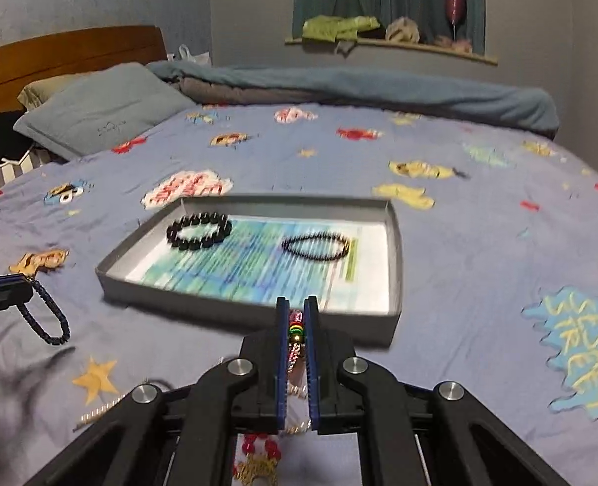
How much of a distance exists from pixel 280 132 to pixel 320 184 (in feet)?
1.21

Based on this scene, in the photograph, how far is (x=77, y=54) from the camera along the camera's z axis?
3.140 feet

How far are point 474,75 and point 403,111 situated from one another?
52.61 inches

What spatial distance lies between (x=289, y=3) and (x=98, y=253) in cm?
234.1

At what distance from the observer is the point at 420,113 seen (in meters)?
1.02

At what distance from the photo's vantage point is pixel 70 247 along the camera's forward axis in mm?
366

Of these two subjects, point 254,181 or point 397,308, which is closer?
point 397,308

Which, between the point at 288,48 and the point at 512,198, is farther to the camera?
the point at 288,48

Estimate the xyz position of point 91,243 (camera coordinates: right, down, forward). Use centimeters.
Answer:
(-30.4, 0.3, 37.4)

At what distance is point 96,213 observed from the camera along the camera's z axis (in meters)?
0.44

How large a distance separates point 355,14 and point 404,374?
9.717ft

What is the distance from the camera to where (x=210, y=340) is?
235mm

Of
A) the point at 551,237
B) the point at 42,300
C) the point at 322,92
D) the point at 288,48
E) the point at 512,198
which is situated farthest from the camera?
the point at 288,48

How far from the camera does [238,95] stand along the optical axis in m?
1.15

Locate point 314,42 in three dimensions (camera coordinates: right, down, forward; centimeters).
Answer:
(12.6, -150.3, 194.5)

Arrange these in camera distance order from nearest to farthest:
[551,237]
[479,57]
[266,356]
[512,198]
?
1. [266,356]
2. [551,237]
3. [512,198]
4. [479,57]

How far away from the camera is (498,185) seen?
0.47m

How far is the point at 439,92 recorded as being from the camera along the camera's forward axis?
0.97 metres

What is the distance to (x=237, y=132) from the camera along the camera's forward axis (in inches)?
31.65

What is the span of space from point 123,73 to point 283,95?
713mm

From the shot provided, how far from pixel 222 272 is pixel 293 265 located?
7.5cm

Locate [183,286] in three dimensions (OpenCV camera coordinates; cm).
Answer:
(-11.8, 4.6, 29.6)

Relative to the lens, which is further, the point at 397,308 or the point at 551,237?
the point at 551,237
